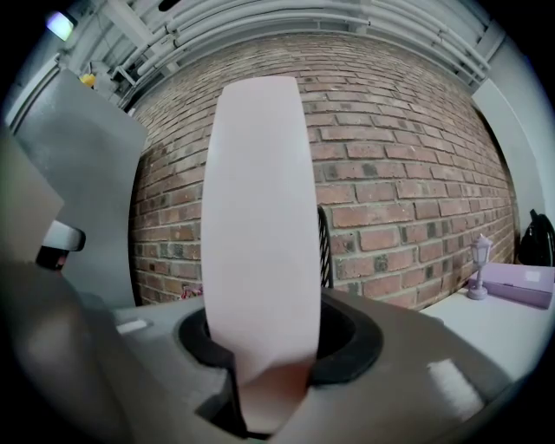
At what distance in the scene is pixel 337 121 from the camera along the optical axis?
1.034ft

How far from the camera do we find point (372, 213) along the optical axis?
0.908 ft

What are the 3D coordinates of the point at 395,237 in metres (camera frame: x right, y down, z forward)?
(0.293, 0.042, 0.261)

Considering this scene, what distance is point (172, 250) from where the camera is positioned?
1.166 feet

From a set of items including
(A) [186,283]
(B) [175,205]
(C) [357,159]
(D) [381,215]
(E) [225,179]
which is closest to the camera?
(E) [225,179]

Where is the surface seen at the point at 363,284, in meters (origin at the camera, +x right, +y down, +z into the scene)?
(0.207, 0.153, 0.262)

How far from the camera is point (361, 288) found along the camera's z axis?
26.2cm

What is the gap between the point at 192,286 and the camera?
331 millimetres

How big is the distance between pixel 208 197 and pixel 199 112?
0.64 meters

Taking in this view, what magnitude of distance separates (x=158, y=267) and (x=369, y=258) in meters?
0.66

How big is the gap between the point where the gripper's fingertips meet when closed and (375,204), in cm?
31.7

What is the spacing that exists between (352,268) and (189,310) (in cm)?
31.8

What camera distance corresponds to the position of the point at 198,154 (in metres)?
0.38

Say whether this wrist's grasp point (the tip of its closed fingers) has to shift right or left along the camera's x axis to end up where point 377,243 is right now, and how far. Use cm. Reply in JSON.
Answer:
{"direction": "right", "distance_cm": 24.8}

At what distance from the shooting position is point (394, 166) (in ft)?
0.91

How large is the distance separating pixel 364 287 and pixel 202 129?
0.71 metres

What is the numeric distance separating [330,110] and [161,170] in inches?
25.79

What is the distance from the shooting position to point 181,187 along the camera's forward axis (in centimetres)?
37.4

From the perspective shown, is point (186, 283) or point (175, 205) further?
point (175, 205)

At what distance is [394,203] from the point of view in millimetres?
269

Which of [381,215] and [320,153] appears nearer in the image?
[381,215]

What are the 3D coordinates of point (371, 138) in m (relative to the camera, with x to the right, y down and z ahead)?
(0.273, -0.238, 0.294)

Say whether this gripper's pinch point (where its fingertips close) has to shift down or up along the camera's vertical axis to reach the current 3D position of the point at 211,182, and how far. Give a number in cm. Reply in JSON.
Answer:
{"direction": "up", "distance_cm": 7.3}

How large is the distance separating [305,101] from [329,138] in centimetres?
17.7

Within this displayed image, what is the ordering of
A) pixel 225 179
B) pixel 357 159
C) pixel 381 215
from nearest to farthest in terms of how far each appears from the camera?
pixel 225 179, pixel 381 215, pixel 357 159

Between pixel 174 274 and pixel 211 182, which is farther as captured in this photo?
pixel 174 274

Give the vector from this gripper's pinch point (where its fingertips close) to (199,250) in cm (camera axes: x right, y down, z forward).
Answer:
(-21.3, 3.2, 23.1)
